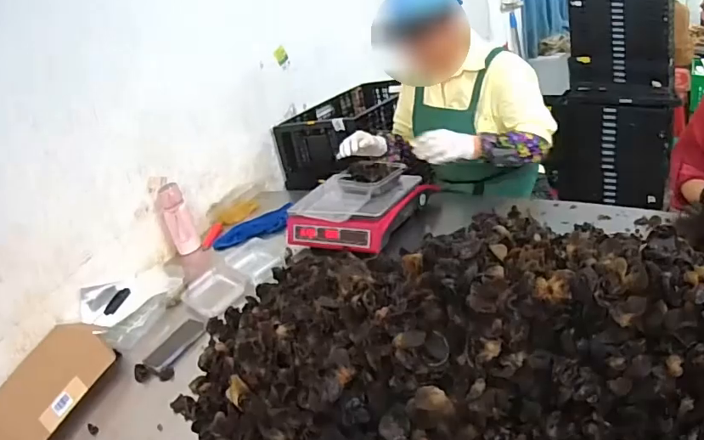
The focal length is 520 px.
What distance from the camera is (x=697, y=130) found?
40.76 inches

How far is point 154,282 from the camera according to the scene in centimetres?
143.1

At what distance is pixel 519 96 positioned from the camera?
55.01 inches

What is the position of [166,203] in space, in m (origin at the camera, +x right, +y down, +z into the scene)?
(-0.579, -0.075, 1.550)

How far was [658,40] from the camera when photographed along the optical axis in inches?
99.47

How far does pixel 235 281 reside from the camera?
128.6cm

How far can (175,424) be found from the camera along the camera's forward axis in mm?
917

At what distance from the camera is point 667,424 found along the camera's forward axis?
496 mm

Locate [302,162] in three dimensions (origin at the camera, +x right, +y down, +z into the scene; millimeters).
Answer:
(-191, -217, 1935)

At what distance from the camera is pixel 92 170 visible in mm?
1480

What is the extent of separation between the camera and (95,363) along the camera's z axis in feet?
3.621

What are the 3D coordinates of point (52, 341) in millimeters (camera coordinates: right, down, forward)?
(-761, 231, 1115)
